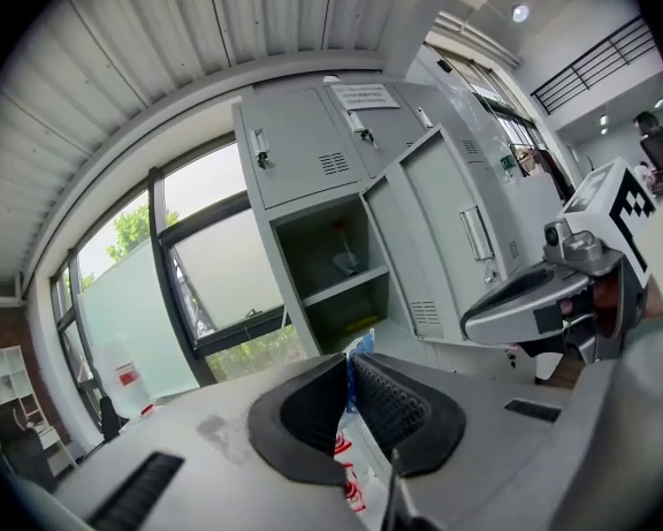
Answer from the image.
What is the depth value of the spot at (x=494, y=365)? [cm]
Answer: Roughly 40.8 cm
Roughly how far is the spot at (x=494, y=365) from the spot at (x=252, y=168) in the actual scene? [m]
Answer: Roughly 0.989 m
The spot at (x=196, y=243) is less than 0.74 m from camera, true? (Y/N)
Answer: N
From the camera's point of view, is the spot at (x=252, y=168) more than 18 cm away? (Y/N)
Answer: Y
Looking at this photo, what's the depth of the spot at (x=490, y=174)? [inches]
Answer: Roughly 18.6 in
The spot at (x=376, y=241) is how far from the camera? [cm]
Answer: Roughly 50.5 cm
